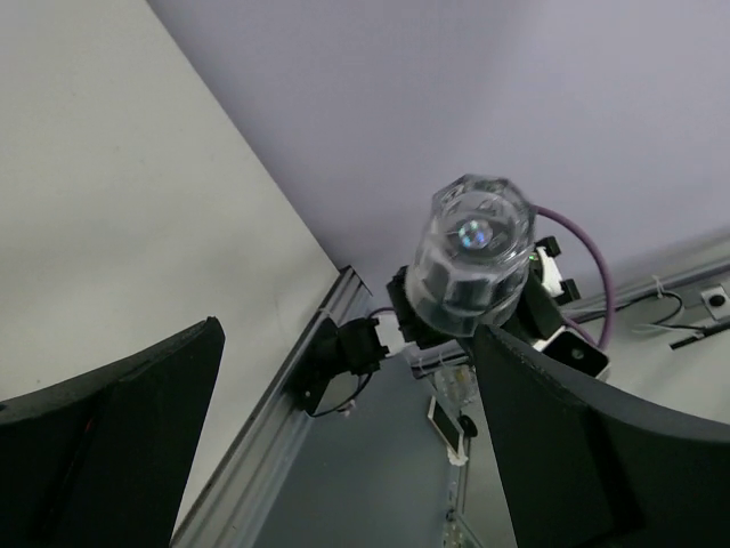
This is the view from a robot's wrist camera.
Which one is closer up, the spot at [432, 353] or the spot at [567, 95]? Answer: the spot at [567, 95]
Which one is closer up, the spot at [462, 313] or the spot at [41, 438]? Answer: the spot at [41, 438]
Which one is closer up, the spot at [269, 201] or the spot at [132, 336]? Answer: the spot at [132, 336]
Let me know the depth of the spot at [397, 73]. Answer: The camera is 798 mm from the spot at [397, 73].
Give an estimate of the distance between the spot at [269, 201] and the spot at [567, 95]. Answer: Somewhere around 563 mm.
